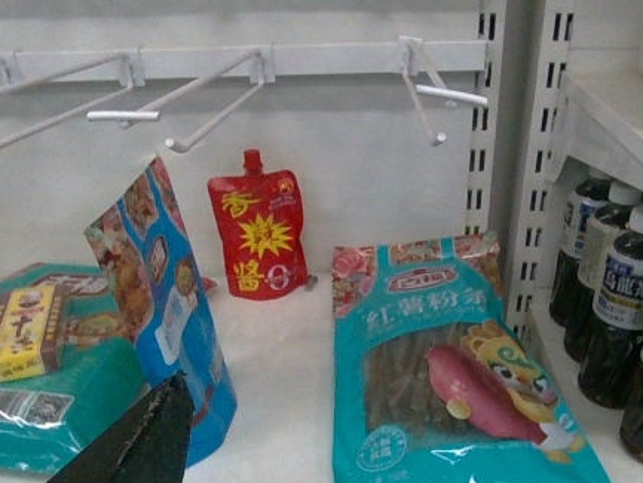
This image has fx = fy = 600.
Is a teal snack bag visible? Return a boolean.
True
